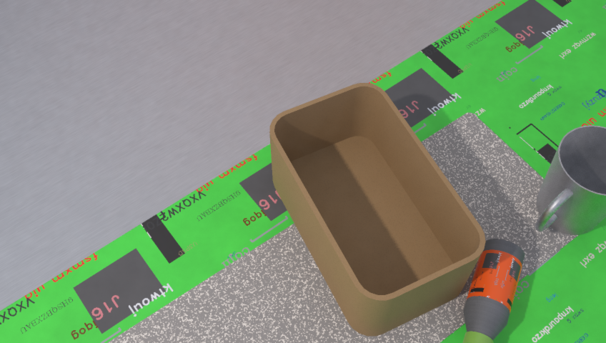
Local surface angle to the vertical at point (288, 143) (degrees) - 0 deg
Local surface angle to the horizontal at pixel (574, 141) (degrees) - 86 deg
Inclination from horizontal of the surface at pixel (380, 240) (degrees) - 0 deg
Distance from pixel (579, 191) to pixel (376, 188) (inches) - 9.2 inches
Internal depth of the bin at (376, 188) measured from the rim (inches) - 4.0 inches
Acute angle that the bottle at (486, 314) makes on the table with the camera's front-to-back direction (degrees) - 22 deg
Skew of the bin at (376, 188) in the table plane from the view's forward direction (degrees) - 26 deg
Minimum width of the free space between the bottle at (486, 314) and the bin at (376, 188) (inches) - 0.2 inches
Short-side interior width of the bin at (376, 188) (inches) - 5.4 inches
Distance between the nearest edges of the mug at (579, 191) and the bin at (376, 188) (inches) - 3.4 inches
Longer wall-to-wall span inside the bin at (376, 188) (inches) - 9.5 inches
